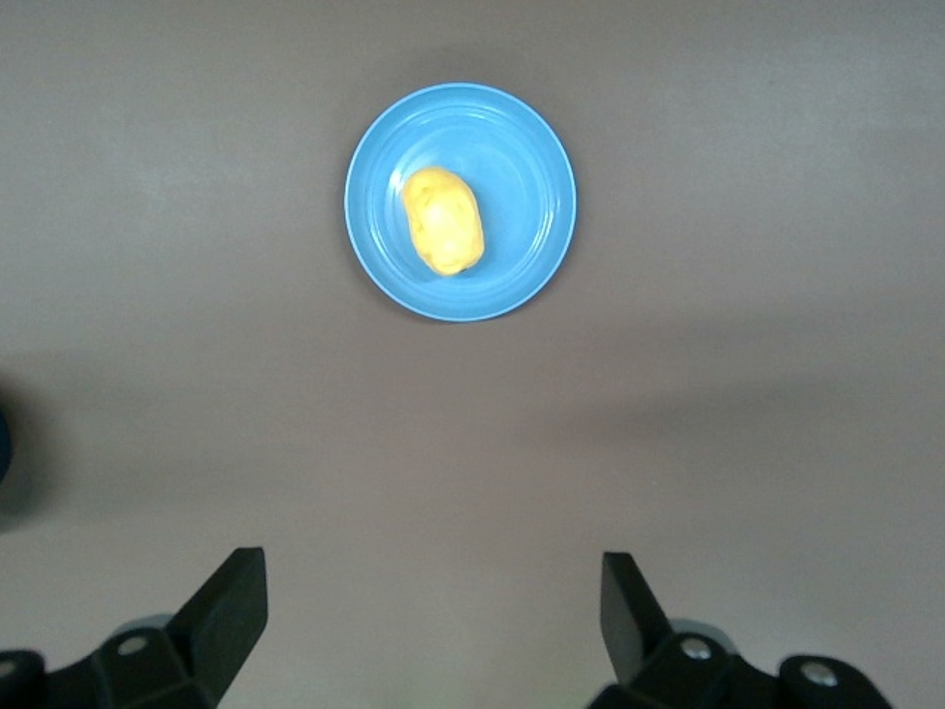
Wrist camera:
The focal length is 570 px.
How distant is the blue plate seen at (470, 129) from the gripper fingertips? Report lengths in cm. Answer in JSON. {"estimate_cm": 41.8}
